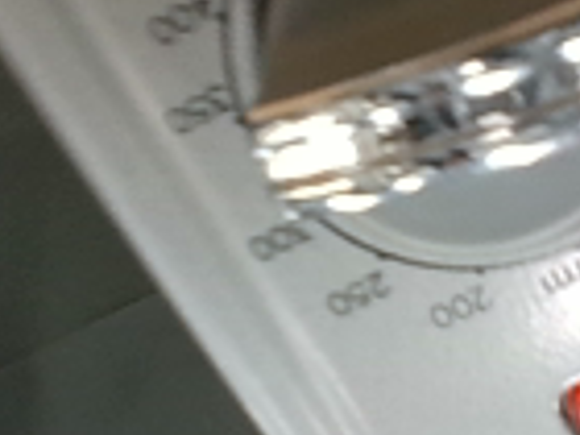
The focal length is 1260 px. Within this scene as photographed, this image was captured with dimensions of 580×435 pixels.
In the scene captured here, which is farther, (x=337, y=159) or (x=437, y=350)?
(x=437, y=350)

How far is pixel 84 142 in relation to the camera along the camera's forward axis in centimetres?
12.1

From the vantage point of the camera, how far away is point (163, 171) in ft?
0.395

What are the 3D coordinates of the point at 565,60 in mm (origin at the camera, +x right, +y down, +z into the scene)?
(19, -11, 90)

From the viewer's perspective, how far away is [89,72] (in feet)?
0.388

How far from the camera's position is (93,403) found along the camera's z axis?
0.517 meters

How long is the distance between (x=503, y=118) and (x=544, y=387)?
0.137 feet

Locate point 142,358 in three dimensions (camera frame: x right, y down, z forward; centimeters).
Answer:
(-5.9, 5.7, 50.6)

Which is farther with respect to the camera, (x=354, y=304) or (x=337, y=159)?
(x=354, y=304)

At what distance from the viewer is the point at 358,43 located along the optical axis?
100mm

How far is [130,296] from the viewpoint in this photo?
1.653ft

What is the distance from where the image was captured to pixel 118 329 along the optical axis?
0.508 meters

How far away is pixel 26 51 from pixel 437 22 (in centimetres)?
4.2

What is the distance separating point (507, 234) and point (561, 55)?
0.084ft

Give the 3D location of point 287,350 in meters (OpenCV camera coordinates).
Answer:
(0.000, 0.013, 0.125)

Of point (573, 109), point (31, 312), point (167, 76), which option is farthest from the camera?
point (31, 312)

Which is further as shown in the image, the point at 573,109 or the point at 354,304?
the point at 354,304

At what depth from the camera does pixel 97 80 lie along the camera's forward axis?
0.118m

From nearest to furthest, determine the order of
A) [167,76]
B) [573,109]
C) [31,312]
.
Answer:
[573,109] → [167,76] → [31,312]

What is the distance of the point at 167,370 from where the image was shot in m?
0.504
